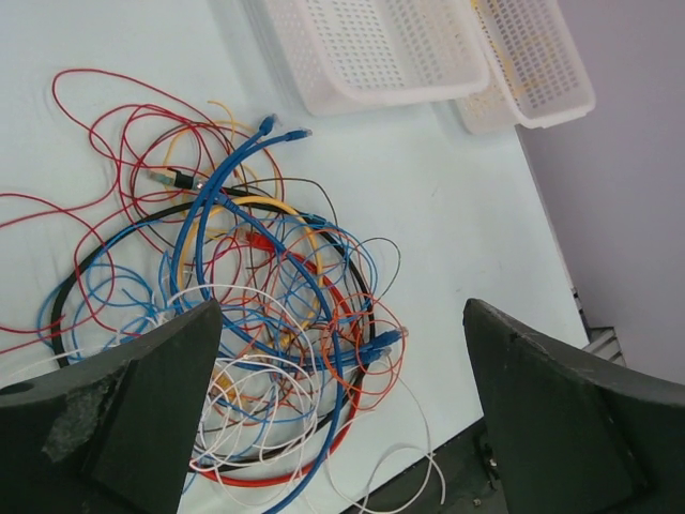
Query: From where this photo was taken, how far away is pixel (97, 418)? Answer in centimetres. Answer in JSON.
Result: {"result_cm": 7.5}
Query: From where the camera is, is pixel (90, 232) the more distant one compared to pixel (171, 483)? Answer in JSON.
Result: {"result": true}
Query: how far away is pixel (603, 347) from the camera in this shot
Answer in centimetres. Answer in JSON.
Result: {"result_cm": 72.5}
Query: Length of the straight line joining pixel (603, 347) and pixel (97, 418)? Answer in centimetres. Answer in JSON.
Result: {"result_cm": 82.5}
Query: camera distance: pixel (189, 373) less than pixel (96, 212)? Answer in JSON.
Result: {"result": true}
